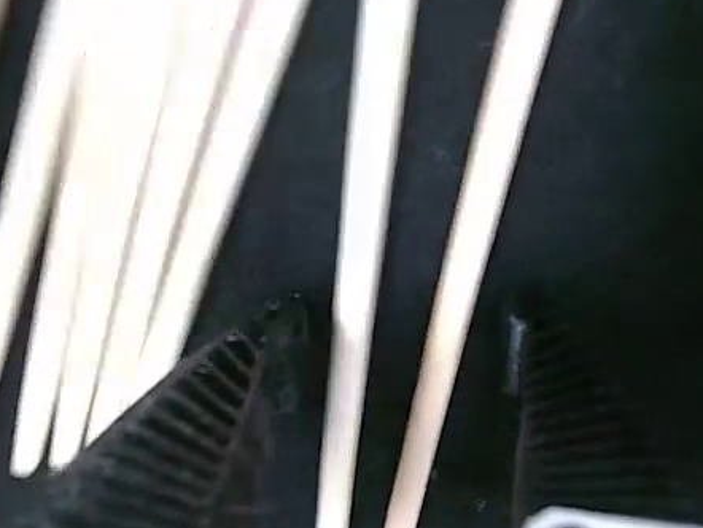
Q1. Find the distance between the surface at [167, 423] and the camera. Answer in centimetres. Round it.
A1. 10 centimetres

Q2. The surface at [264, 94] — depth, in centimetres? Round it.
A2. 10 centimetres

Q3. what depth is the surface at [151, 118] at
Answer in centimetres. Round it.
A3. 11 centimetres

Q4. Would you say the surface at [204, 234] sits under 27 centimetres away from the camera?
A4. Yes

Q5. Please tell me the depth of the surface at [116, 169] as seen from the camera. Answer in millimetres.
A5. 111 millimetres

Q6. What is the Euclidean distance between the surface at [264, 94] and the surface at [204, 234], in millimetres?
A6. 25 millimetres

